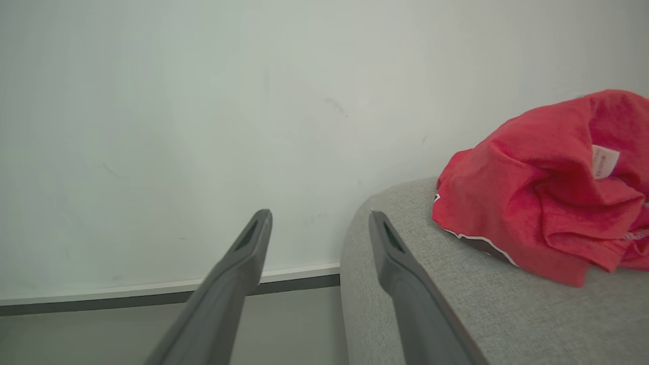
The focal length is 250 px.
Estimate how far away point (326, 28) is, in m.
0.360
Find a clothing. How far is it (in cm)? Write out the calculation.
Pixel: (533, 199)
Edge pixels: (540, 107), (540, 275)
Span in the image = 275 − 107 = 168 px
Real span ≈ 12.0 cm
Depth = focal length × real span ÷ span in the image = 250 × 12.0 ÷ 168 = 17.9 cm
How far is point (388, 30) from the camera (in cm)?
36.5
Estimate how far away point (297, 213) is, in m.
0.519
